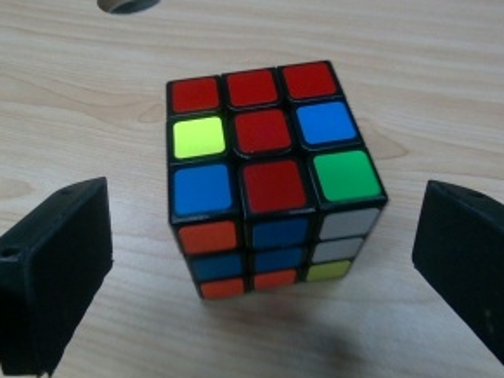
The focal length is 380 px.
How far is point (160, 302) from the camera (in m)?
0.140
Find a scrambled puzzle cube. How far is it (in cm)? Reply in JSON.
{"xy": [279, 198], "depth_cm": 9.8}
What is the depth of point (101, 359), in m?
0.130
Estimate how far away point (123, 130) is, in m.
0.191
